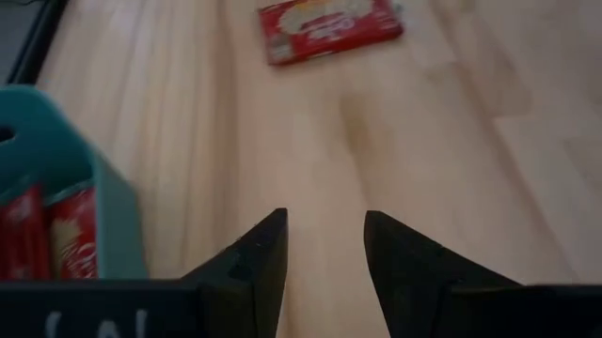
Q1. The teal basket at (47, 153) — how far ahead of the fingertips along the approach axis?
1. 8.8 cm
2. 15.3 cm
3. 26.4 cm
A1. 2

Q2. Left/right offset of the teal basket at (47, 153) with respect to the end effector?
1. 23.1 cm to the right
2. 23.1 cm to the left
A2. 2

